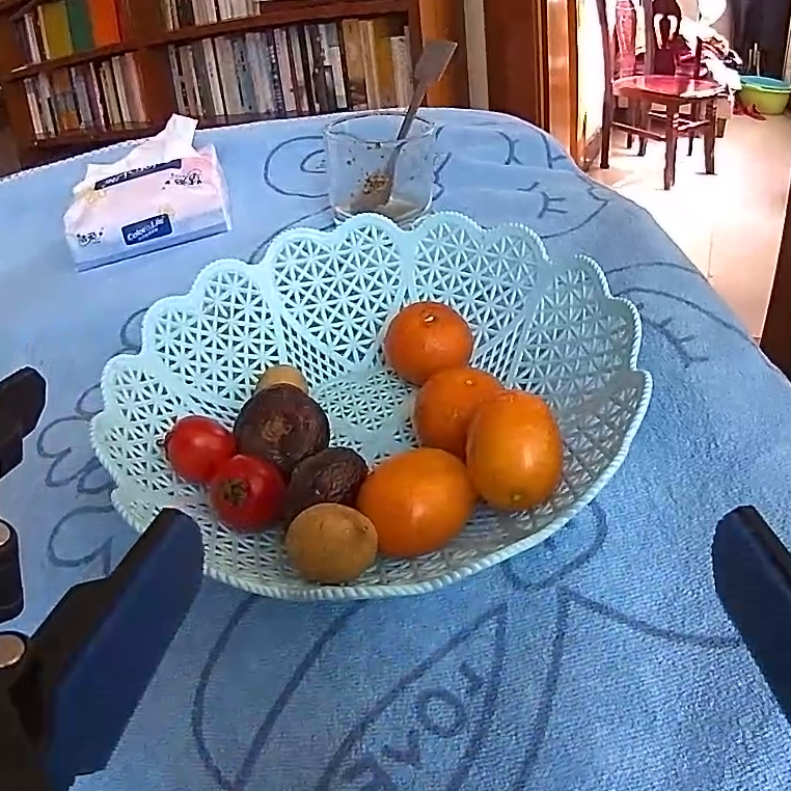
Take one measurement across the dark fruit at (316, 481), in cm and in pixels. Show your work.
True size ≈ 2.9 cm
Endpoints: (288, 489), (368, 468)
Size in the image = √((368 - 288)² + (489 - 468)²) = 83 px
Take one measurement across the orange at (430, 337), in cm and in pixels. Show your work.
True size ≈ 3.9 cm
Endpoints: (386, 358), (464, 322)
Size in the image = √((464 - 386)² + (358 - 322)²) = 86 px
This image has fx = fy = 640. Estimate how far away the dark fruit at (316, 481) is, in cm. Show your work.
Depth = focal length × true size / size in the image = 640 × 2.9 / 83 = 22.4 cm
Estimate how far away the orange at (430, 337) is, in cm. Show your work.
Depth = focal length × true size / size in the image = 640 × 3.9 / 86 = 29.0 cm
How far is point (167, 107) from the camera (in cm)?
156.8
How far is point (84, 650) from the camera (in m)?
0.066
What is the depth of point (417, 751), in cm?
16.0
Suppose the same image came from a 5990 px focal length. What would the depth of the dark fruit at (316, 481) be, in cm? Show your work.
Depth = focal length × true size / size in the image = 5990 × 2.9 / 83 = 209.3 cm
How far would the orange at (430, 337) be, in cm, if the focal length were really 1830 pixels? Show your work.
Depth = focal length × true size / size in the image = 1830 × 3.9 / 86 = 83.0 cm
